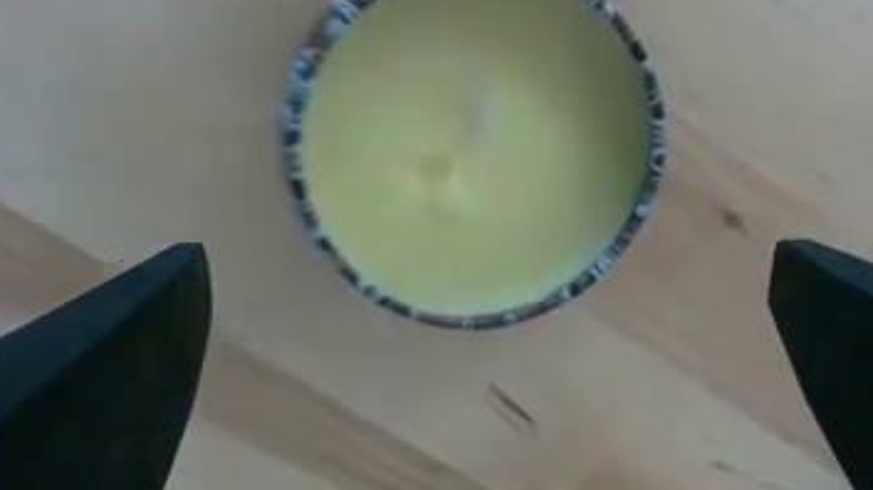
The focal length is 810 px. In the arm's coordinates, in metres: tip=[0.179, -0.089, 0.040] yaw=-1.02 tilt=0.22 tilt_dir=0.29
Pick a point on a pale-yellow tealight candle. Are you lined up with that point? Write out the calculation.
Pale-yellow tealight candle: pixel (478, 134)
Going straight down, the gripper lands at: (490, 244)
Gap right in the picture ≈ -0.002 m
Gap up in the picture ≈ 0.018 m
Picture right, in the arm's axes = (cos(yaw), sin(yaw)) = (cos(-1.02), sin(-1.02)) = (0.523, -0.852)
Picture up, in the arm's axes = (-sin(yaw), cos(yaw)) = (0.852, 0.523)
Move = gap right * picture right + gap up * picture up = -0.002 * (0.523, -0.852) + 0.018 * (0.852, 0.523) = (0.014, 0.011) m
New position = tip + move = (0.179, -0.089) + (0.014, 0.011) = (0.193, -0.078) m
Length of the move = sqrt(0.014^2 + 0.011^2) = 0.018 m
Lined up (within 0.02 m)? 0.018 < 0.02, so yes
